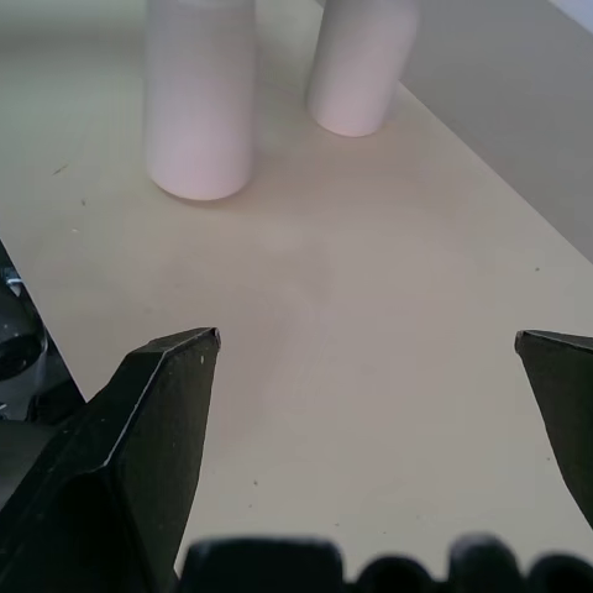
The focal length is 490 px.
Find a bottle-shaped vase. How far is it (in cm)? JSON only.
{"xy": [361, 62], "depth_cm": 39.6}
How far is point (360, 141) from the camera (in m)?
0.47
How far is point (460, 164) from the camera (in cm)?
49.4
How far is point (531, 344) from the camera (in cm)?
9.6
